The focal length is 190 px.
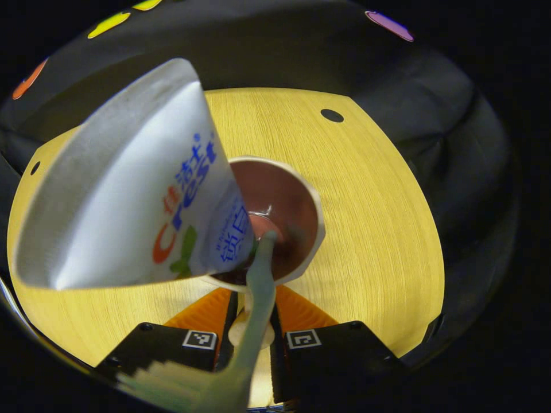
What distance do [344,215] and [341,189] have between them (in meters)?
0.049

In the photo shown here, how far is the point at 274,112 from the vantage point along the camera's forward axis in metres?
0.326

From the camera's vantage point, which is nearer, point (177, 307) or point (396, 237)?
point (177, 307)

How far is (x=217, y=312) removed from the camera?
0.294 ft

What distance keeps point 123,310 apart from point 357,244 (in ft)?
1.166

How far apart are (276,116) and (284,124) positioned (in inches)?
1.18

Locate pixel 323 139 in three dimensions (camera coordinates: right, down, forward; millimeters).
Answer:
(92, -142, 315)

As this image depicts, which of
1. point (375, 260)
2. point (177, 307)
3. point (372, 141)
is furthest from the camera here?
point (372, 141)

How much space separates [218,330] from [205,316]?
1.7 cm

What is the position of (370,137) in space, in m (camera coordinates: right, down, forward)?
(0.219, -0.175, 0.350)

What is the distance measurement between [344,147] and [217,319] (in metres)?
0.348

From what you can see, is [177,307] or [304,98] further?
[304,98]

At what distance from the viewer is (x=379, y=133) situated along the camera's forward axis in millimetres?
369

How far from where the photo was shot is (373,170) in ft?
1.011

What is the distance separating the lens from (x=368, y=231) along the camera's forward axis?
256 mm

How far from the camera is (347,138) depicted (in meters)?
0.331

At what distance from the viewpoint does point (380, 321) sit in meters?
0.197

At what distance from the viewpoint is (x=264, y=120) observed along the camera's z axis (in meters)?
0.311

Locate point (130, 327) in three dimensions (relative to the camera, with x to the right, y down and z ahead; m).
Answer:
(-0.194, 0.193, 0.135)

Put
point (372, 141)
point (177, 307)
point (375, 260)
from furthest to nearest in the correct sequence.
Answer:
point (372, 141)
point (375, 260)
point (177, 307)

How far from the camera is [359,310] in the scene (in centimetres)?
20.3

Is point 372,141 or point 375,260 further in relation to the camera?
point 372,141

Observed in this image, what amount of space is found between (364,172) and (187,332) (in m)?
0.343
